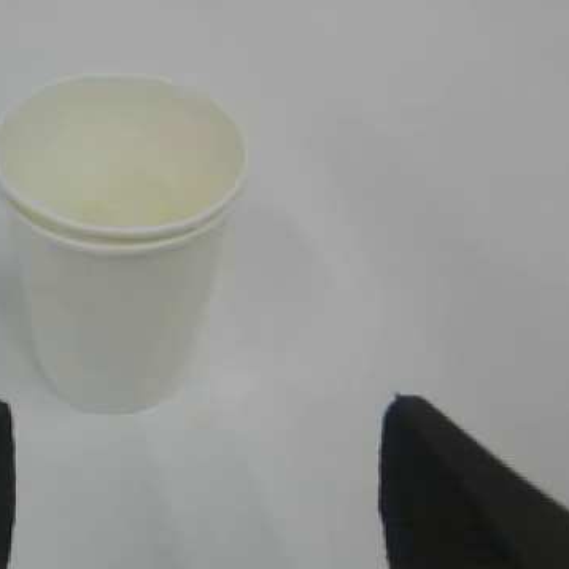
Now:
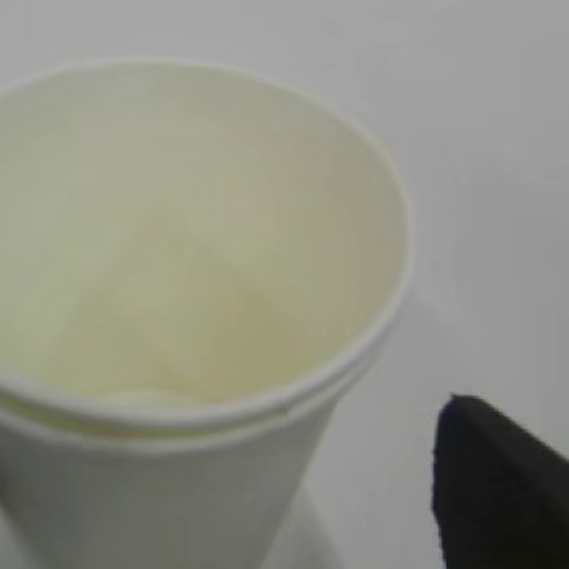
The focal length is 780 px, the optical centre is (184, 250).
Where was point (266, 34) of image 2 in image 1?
[230, 46]
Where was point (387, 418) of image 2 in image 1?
[278, 285]
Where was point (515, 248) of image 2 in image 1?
[381, 193]
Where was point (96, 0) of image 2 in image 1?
[106, 18]
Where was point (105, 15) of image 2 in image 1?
[113, 29]
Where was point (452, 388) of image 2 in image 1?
[322, 270]
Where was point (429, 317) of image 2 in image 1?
[316, 231]
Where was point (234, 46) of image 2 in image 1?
[206, 54]
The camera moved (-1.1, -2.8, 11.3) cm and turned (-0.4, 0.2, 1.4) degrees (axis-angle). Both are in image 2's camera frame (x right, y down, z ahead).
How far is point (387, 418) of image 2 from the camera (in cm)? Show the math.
Same point in image 1: (278, 285)
Lens distortion: small
Corrected for the turn = (278, 285) rotated by (0.4, -0.2, -1.4) degrees = (276, 277)
Parallax in y = 277 - 418 = -141 px
Pixels from centre = 277 - 250 = 27 px
Depth = (focal length * move down - pixels from centre * move ahead) / parallax = (780 * (-2.8) - 27 * 11.3) / (-141) = (-2184 - 305.1) / (-141) = -2489.1 / (-141) = 17.7 cm
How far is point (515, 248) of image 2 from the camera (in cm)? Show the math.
Same point in image 1: (381, 193)
Lens distortion: small
Corrected for the turn = (381, 193) rotated by (0.4, -0.2, -1.4) degrees = (377, 183)
Parallax in x = 377 - 515 = -138 px
Pixels from centre = 377 - 184 = 193 px
Depth = (focal length * move right - pixels from centre * move ahead) / parallax = (780 * (-1.1) - 193 * 11.3) / (-138) = (-858 - 2180.9) / (-138) = -3038.9 / (-138) = 22.0 cm
